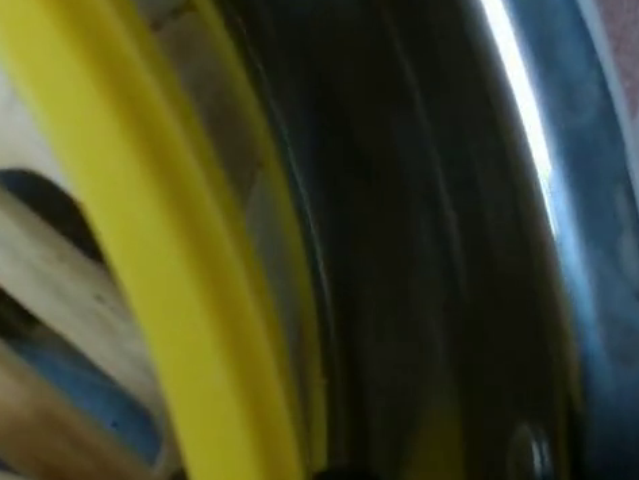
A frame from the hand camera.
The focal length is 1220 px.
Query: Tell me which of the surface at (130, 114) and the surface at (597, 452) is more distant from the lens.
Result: The surface at (597, 452)
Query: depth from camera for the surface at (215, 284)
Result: About 3.2 inches
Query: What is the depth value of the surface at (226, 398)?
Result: About 3.3 inches
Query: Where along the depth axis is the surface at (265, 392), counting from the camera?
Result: About 3.4 inches
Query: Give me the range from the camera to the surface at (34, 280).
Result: About 5.1 inches
